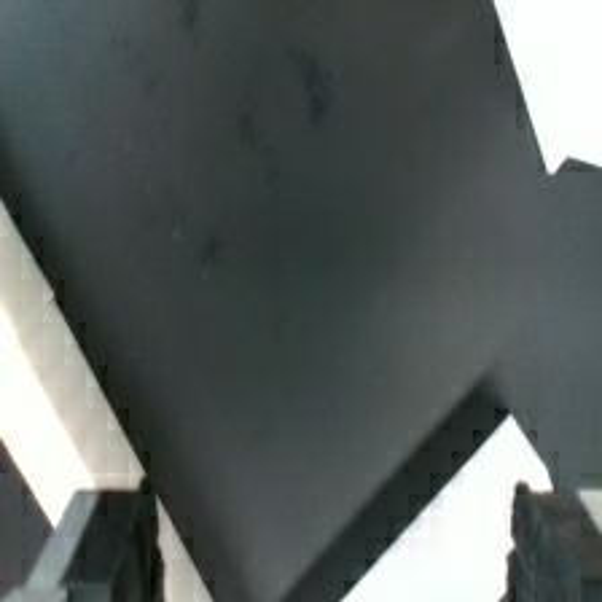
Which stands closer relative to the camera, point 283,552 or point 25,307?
point 25,307

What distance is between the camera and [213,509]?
21.0 cm

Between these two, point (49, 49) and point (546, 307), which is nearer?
point (49, 49)

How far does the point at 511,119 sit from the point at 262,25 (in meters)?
0.111

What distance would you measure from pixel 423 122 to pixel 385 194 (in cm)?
2.3

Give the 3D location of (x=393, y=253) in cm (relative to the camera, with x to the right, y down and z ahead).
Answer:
(4.0, -1.1, 19.4)

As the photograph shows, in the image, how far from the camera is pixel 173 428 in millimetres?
202

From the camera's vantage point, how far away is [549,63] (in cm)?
17.6

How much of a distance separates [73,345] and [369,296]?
0.437 feet

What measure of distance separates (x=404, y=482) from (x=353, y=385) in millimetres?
40

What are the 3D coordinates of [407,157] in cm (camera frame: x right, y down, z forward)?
(4.5, -3.4, 18.7)

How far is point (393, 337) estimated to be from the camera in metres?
0.200

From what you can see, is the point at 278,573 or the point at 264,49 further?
the point at 278,573

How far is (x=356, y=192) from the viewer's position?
18.8 cm

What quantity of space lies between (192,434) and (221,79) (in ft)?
0.307

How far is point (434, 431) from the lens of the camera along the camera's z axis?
0.209 m

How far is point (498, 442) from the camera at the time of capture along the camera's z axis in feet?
0.670

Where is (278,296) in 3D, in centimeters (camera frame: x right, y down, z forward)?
(-1.2, 0.0, 19.4)

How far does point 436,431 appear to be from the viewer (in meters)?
0.209

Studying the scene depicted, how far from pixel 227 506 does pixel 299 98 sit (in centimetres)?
11.6

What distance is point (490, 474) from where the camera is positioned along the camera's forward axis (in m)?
0.198
